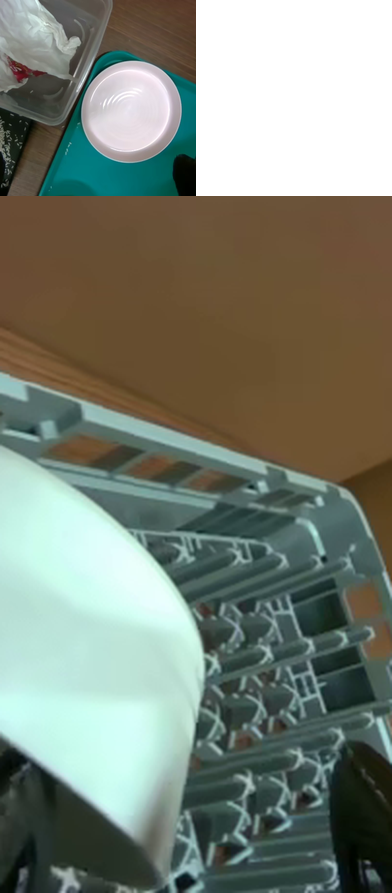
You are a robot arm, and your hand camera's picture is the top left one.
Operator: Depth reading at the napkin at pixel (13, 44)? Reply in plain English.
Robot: The napkin at pixel (13, 44) sits about 0.248m away.
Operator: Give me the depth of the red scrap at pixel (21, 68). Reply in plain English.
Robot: It's about 0.259m away.
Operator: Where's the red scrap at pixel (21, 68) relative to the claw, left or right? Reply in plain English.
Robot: Left, judging by the image.
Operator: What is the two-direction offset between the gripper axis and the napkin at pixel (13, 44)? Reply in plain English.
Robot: Jog 0.109m to the left and 0.032m up.
